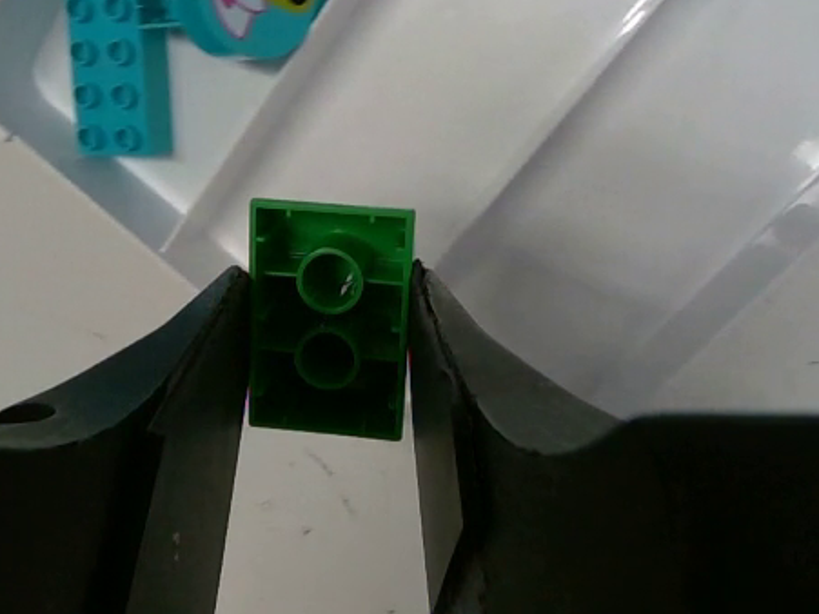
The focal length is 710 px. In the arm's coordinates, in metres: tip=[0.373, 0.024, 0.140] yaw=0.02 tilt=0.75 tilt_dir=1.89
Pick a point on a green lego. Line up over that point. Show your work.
Green lego: at (331, 266)
Going straight down, the gripper lands at: (331, 284)
Gap right in the picture ≈ 0.003 m
Gap up in the picture ≈ 0.006 m
Picture right, in the arm's axes = (cos(yaw), sin(yaw)) = (cos(0.02), sin(0.02)) = (1.000, 0.020)
Picture up, in the arm's axes = (-sin(yaw), cos(yaw)) = (-0.020, 1.000)
Move = gap right · picture right + gap up · picture up = 0.003 · (1.000, 0.020) + 0.006 · (-0.020, 1.000) = (0.003, 0.006) m
Goal = tip + move = (0.373, 0.024) + (0.003, 0.006) = (0.376, 0.030) m
Distance to move = √(0.003² + 0.006²) = 0.007 m
Lined up before the move (within 0.02 m)? 0.007 < 0.02, so yes
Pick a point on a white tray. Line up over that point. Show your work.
White tray: at (629, 48)
Going straight down, the gripper lands at: (331, 284)
Gap right in the picture ≈ 0.065 m
Gap up in the picture ≈ 0.054 m
Picture right, in the arm's axes = (cos(yaw), sin(yaw)) = (cos(0.02), sin(0.02)) = (1.000, 0.020)
Picture up, in the arm's axes = (-sin(yaw), cos(yaw)) = (-0.020, 1.000)
Move = gap right · picture right + gap up · picture up = 0.065 · (1.000, 0.020) + 0.054 · (-0.020, 1.000) = (0.064, 0.055) m
Goal = tip + move = (0.373, 0.024) + (0.064, 0.055) = (0.437, 0.079) m
Distance to move = √(0.064² + 0.055²) = 0.084 m
Lined up before the move (within 0.02 m)? 0.084 ≥ 0.02, so no
